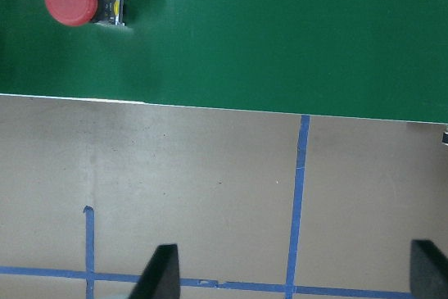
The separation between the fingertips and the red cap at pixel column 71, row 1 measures 24.6 cm.
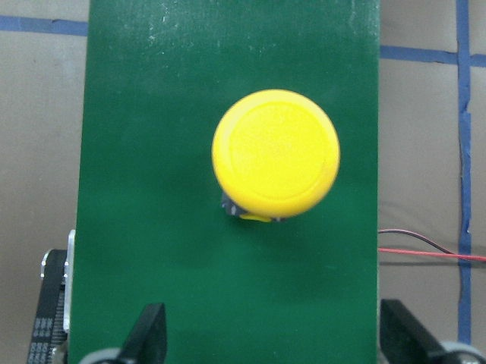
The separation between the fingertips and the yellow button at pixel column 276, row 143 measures 8.2 cm.
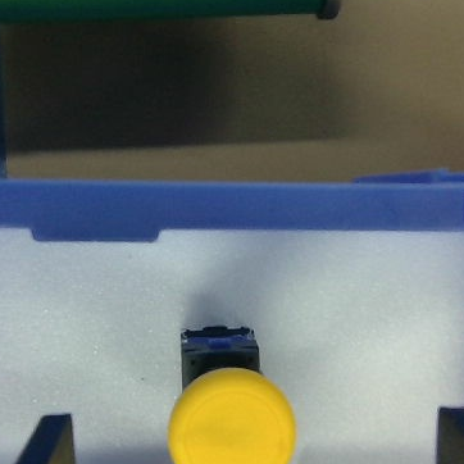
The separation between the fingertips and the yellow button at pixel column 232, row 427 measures 3.6 cm.
